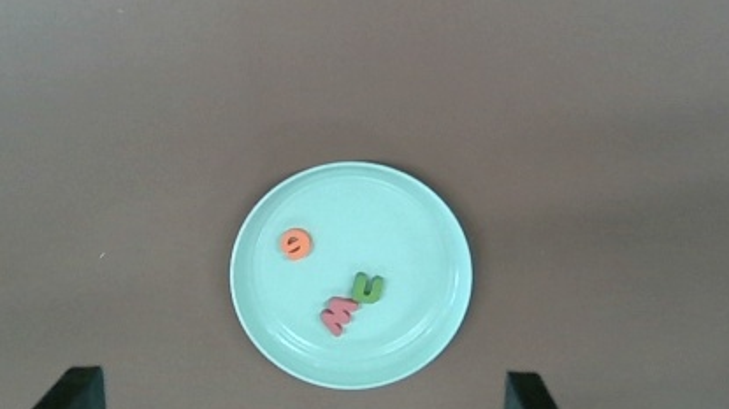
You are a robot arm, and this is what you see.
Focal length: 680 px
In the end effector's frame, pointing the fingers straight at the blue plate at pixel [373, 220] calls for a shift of 0.029m to the right and 0.054m down.
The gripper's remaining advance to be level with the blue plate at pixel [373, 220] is 0.399m.
